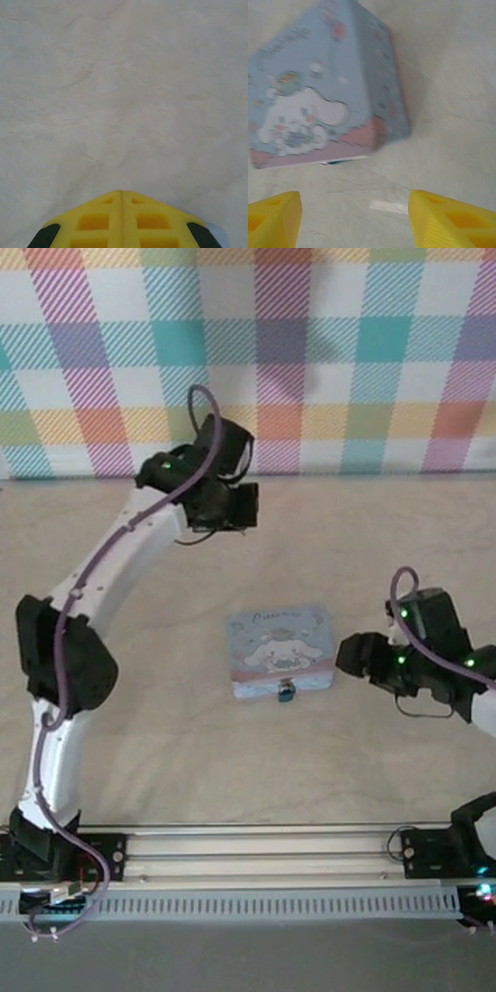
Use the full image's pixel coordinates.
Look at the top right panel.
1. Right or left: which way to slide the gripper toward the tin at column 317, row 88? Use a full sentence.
To center on the tin at column 317, row 88, the arm must translate left.
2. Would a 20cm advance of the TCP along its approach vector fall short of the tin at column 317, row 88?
no
